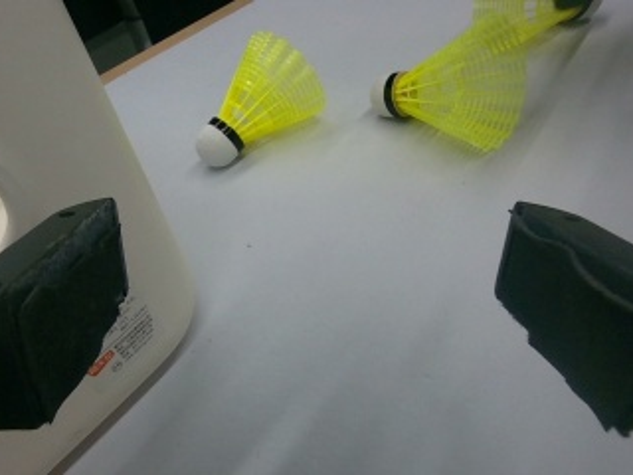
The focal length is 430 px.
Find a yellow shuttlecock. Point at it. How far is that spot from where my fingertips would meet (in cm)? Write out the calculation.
Where the fingertips would meet: at (321, 245), depth ≈ 11.2 cm
Yellow shuttlecock: at (461, 92), depth ≈ 22.8 cm
Forward = object depth - fingertip depth = 22.8 - 11.2 = 11.6 cm
Right of the fingertips ≈ 8.5 cm
Down from the fingertips ≈ -8.0 cm
Straight-line distance = sqrt(forward^2 + right^2 + down^2) = sqrt(11.6^2 + 8.5^2 + (-8.0)^2) = 16.5 cm
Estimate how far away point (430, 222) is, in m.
0.199
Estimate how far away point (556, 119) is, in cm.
23.6
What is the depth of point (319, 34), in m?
0.405
